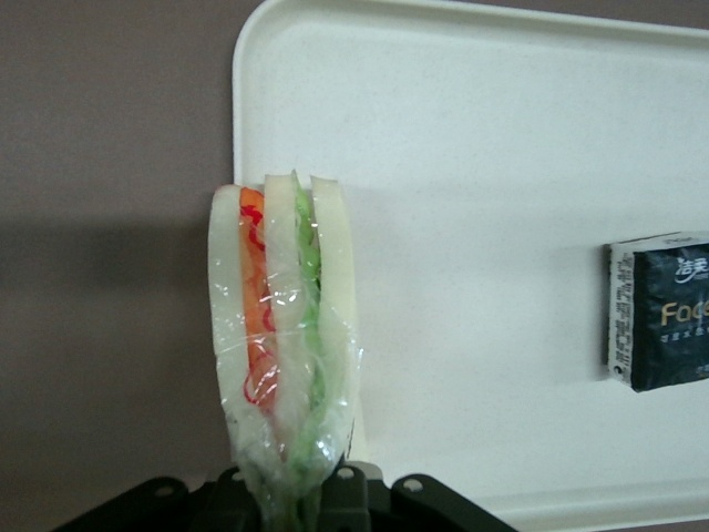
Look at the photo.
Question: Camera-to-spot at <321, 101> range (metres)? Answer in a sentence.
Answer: Along the camera's viewing axis, the spot at <321, 101> is 0.190 m out.

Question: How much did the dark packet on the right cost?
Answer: Can't tell from the photo.

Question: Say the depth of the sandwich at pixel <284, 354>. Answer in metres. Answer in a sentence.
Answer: From the lens, the sandwich at pixel <284, 354> is about 0.119 m away.

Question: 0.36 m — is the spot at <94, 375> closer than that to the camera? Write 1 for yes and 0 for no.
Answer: 1

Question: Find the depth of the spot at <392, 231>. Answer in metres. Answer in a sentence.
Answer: From the viewpoint of this photo, the spot at <392, 231> is 0.204 m away.

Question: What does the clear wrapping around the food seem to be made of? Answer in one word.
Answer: Plastic

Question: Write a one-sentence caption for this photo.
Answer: A gripper holds a plastic-wrapped sandwich at the edge of a white tray with a dark tissue pack on it.

